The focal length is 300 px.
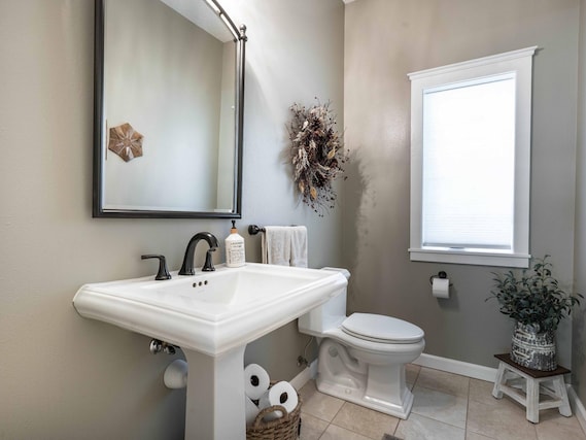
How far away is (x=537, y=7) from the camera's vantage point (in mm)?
1904

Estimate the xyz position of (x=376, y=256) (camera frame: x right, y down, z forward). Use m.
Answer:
(0.68, 0.29, 2.45)

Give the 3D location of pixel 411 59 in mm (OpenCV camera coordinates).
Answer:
(913, -1235, 2302)

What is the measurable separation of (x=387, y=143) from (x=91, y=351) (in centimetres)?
224

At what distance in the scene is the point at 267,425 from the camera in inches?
48.7

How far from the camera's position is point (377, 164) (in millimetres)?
2452

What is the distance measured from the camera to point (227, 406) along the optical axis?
88 cm

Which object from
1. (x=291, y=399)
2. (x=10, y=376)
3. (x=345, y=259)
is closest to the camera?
(x=10, y=376)

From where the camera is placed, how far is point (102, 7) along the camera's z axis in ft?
3.18

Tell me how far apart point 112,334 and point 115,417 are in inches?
11.0

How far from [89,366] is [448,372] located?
224 centimetres

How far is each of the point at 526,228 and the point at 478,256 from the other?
1.11 feet

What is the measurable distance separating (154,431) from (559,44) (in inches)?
117

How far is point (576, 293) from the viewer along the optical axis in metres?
1.78

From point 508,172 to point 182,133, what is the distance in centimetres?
206

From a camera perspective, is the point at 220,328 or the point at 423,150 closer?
the point at 220,328

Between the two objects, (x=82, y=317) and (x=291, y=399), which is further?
(x=291, y=399)

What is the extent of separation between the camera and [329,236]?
240cm

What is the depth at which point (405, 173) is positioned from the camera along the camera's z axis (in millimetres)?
2331

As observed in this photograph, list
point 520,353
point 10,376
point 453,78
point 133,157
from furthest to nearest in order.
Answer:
point 453,78, point 520,353, point 133,157, point 10,376

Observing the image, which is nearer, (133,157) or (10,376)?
(10,376)

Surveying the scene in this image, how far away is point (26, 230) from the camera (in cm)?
84

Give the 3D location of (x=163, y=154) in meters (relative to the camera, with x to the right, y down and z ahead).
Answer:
(-0.50, -0.26, 1.20)
